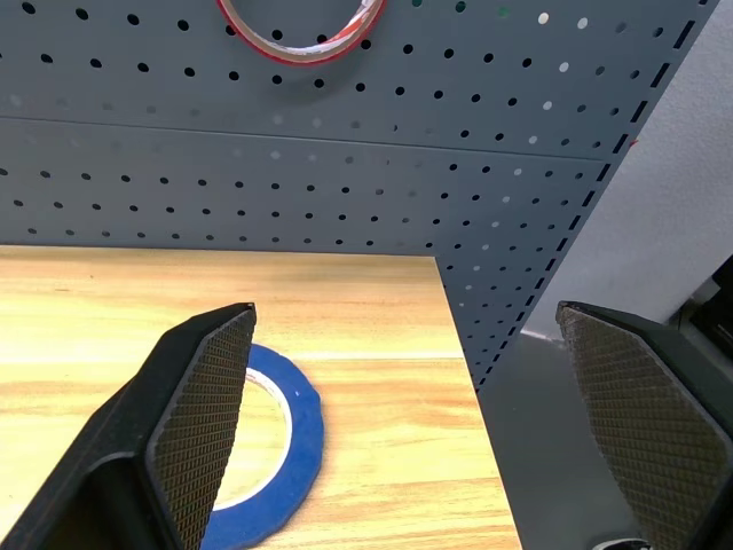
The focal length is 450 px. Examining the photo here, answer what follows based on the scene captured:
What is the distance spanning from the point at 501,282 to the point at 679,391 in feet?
1.26

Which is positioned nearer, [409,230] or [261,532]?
[261,532]

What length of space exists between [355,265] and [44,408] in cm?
21.9

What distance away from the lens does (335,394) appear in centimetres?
26.5

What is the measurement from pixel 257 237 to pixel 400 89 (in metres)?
0.15

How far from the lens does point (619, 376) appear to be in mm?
81

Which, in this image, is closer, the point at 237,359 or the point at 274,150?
the point at 237,359

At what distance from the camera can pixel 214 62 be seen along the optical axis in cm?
25.2

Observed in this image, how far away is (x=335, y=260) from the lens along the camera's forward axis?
35.7 centimetres

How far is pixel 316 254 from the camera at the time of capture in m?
0.36

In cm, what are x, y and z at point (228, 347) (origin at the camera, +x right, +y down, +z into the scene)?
(-2.5, 1.4, 8.5)

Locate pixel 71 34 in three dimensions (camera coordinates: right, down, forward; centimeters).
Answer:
(-15.3, -12.7, 23.5)

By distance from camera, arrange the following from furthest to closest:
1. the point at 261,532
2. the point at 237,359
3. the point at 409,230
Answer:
the point at 409,230 > the point at 261,532 > the point at 237,359

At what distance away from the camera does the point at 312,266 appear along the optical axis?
1.142ft

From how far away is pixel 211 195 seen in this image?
1.033ft

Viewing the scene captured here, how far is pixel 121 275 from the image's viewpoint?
0.31m

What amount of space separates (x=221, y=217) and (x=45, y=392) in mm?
154

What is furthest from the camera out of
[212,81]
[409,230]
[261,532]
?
[409,230]

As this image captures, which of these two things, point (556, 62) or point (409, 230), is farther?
point (409, 230)

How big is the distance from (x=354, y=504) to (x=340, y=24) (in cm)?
25.2

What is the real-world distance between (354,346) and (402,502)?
99 mm

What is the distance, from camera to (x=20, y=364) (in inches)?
9.80

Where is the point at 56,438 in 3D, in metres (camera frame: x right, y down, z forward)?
(-0.154, 0.083, 0.225)
